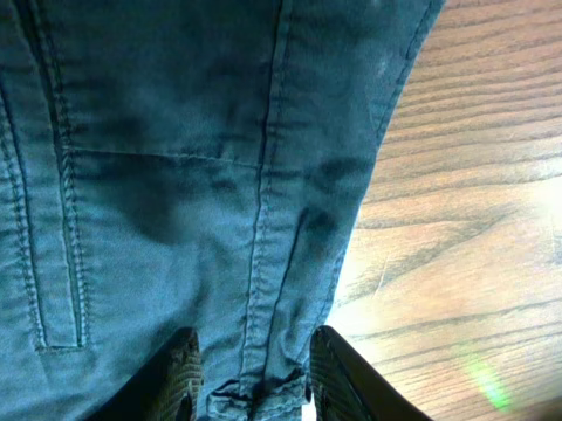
Input: i need the depth for the spot at (55, 256)
[cm]
Output: 13.2 centimetres
Input: Which of the spot at (256, 184) and the spot at (444, 262) is the camera farther from?
Output: The spot at (444, 262)
Input: Using depth, how far is the spot at (444, 262) from the spot at (55, 256) (cm)?
Output: 16.7 centimetres
Input: Could you work out the distance between the spot at (362, 318) and the spot at (256, 184) (cm)?
Output: 9.4 centimetres
Input: How far is the spot at (93, 368) from me, looking through this camera (cm)?
Output: 15.7 centimetres
Input: i need the depth for the spot at (362, 318)
[cm]
Output: 18.9 centimetres
Input: Report the depth value at the spot at (514, 89). [cm]
Output: 14.9 centimetres
